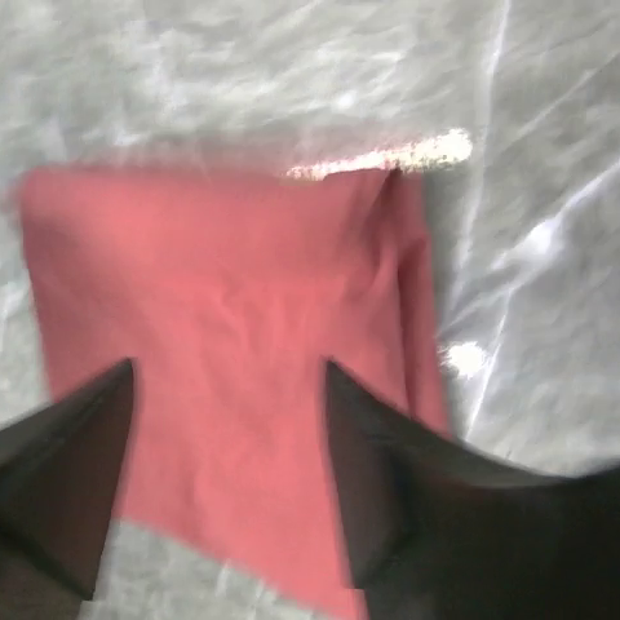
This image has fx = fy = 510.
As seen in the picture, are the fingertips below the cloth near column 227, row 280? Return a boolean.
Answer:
True
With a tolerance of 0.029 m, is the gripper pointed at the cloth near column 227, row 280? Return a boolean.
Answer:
False
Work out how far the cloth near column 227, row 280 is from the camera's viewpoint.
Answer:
Roughly 0.269 m
